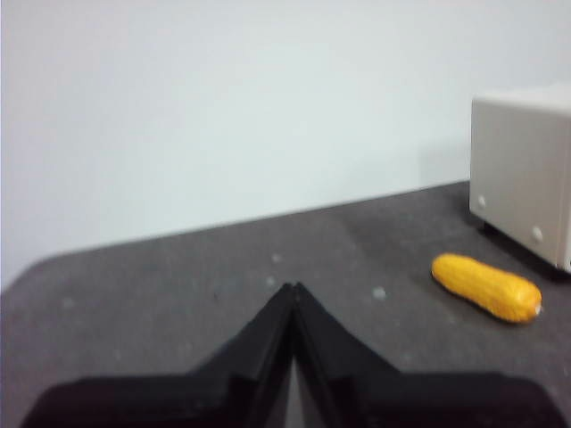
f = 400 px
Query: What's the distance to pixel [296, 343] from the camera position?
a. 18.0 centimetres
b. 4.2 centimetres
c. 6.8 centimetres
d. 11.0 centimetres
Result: d. 11.0 centimetres
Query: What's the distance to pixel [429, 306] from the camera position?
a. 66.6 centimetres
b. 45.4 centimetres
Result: b. 45.4 centimetres
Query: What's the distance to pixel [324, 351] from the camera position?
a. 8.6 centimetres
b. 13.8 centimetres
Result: a. 8.6 centimetres
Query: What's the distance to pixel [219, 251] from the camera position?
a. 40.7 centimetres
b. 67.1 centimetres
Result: b. 67.1 centimetres
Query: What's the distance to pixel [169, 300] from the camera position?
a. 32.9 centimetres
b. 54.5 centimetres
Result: b. 54.5 centimetres
